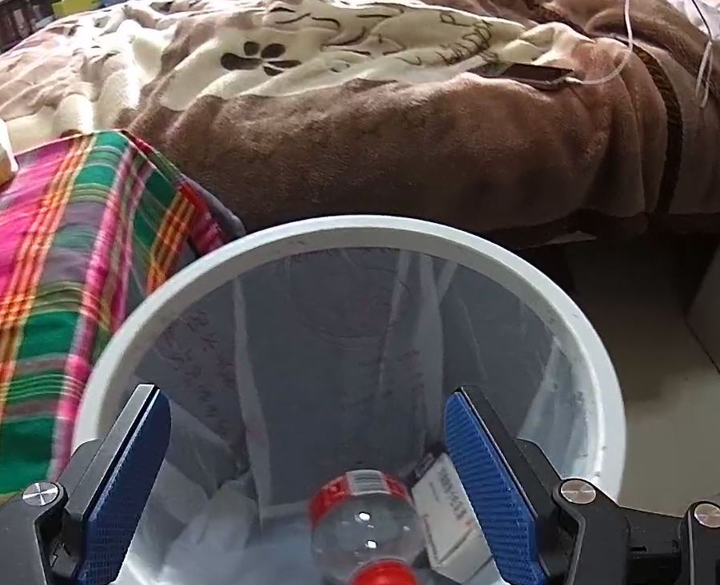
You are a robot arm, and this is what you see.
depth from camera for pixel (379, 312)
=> The camera is 12.2 in from pixel (379, 312).
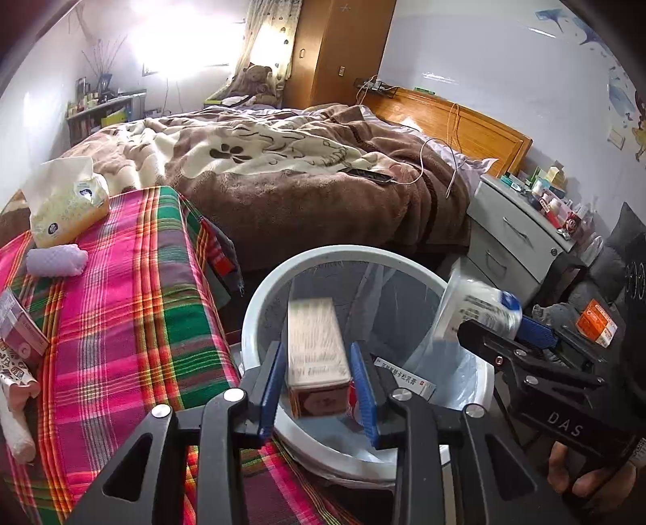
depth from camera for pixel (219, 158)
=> The camera is 23.3 in from pixel (219, 158).
